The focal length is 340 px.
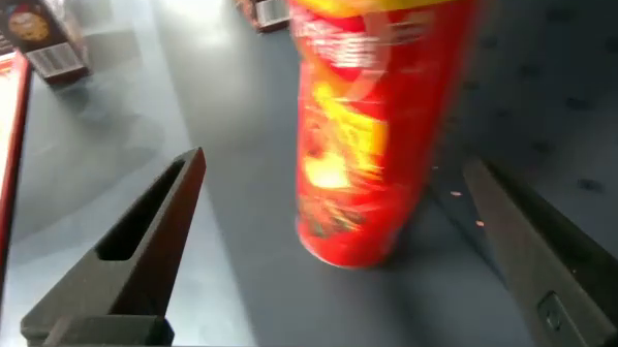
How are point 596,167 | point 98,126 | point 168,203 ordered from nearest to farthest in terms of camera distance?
point 168,203, point 596,167, point 98,126

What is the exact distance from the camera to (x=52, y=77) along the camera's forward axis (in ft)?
1.107

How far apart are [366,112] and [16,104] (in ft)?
1.235

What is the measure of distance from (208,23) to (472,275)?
1.316 feet

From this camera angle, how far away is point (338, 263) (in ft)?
0.702

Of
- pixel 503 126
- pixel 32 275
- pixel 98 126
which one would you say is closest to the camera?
pixel 503 126

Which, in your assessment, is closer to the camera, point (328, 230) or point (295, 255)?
point (328, 230)

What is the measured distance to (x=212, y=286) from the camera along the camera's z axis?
225 mm

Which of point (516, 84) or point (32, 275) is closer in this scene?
point (516, 84)

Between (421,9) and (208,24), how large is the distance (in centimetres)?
39.9

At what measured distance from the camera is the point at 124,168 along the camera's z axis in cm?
28.5

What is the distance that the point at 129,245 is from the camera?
0.085 meters

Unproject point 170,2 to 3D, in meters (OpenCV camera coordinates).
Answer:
(-0.188, -0.231, 0.454)

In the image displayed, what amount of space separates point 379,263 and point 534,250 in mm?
155

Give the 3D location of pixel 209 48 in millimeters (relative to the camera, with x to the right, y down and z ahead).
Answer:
(-116, -146, 391)

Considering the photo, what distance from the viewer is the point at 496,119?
177 millimetres

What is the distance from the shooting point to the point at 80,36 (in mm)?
364

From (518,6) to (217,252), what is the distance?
222 millimetres

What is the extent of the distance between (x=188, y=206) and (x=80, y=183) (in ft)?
0.739

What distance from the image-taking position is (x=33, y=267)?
9.20 inches

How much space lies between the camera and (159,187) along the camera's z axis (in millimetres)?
99

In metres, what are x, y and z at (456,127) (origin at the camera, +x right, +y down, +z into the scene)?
(0.089, -0.028, 0.204)
